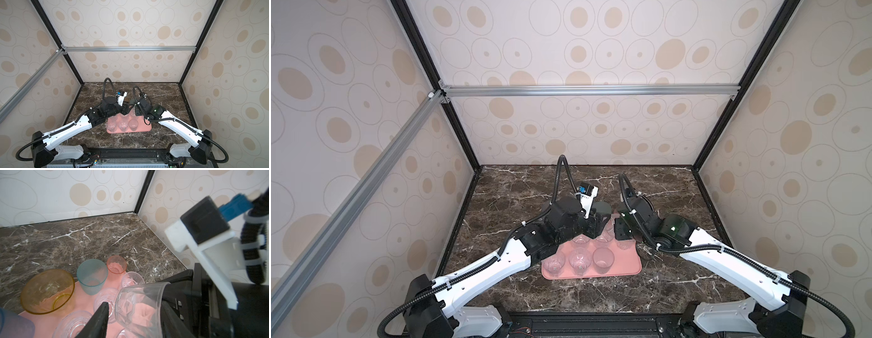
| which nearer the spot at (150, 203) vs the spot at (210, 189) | The spot at (210, 189) |
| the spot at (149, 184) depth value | 0.667m |
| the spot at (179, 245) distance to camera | 0.098m |
